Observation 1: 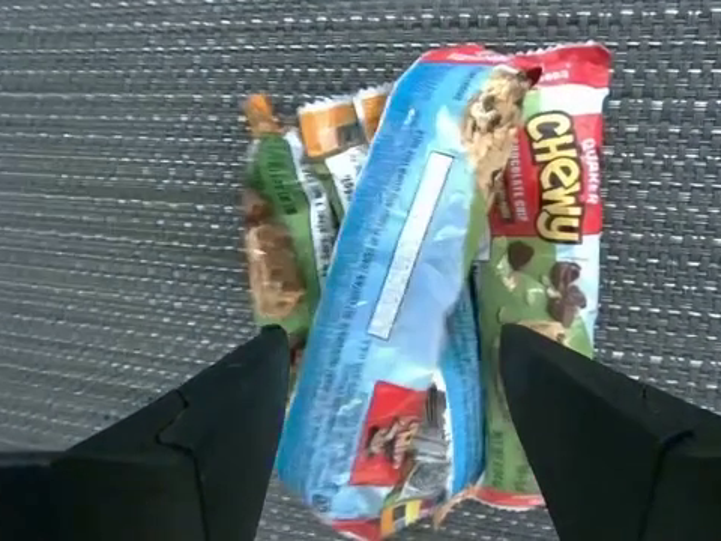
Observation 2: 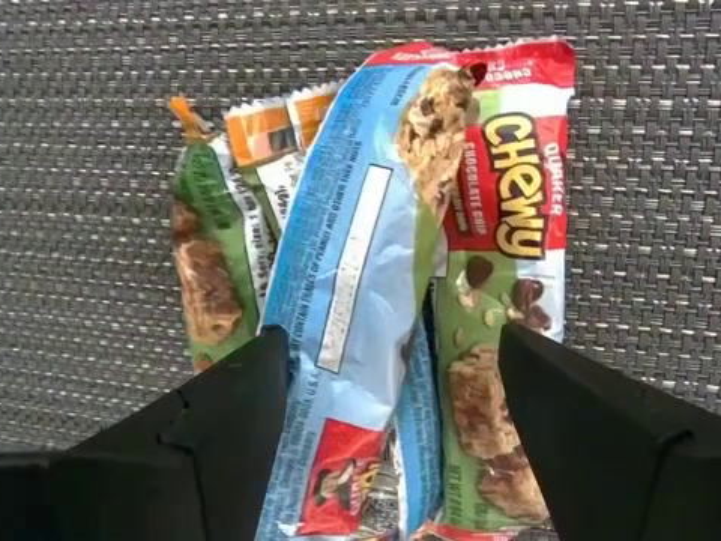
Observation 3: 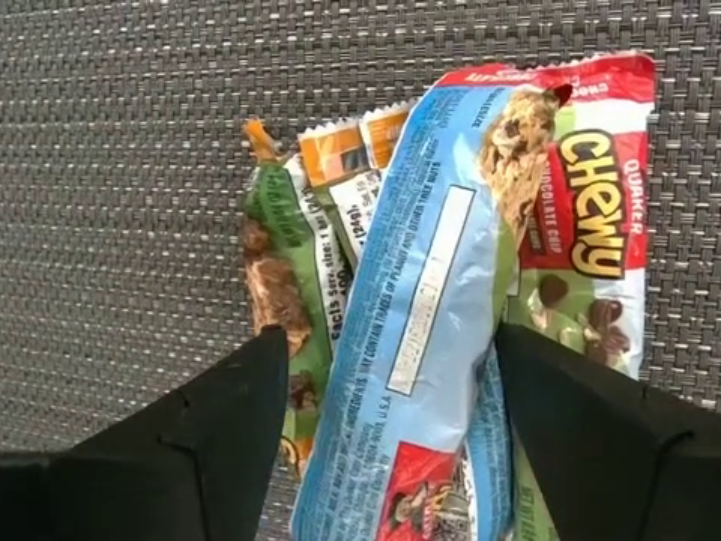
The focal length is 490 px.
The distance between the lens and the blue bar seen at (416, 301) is 4 inches.
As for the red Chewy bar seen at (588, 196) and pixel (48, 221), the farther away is pixel (48, 221).
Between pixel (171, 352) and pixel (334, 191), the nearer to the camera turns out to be pixel (334, 191).
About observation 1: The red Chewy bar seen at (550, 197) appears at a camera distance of 5 inches.
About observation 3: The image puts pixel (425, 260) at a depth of 4 inches.
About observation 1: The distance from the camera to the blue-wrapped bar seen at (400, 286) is 5 inches.
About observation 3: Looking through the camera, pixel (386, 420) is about 4 inches away.
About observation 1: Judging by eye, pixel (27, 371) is 8 inches from the camera.
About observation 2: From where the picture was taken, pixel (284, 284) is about 4 inches away.
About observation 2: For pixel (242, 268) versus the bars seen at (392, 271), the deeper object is pixel (242, 268).
